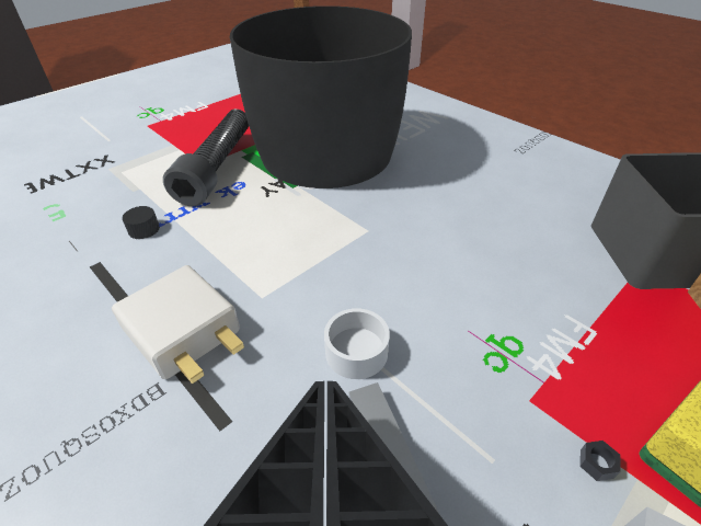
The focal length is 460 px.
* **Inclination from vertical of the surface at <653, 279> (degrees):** 0°
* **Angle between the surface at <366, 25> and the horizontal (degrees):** 90°
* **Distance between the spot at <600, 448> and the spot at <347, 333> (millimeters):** 120 millimeters
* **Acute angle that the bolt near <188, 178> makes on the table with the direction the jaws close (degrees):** 78°
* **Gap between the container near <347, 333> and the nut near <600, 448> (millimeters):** 90 millimeters
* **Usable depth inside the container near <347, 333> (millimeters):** 13 millimeters
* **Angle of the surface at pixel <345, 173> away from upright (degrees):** 12°
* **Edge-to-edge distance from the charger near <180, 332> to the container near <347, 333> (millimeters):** 39 millimeters
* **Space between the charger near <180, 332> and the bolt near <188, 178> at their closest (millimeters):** 76 millimeters
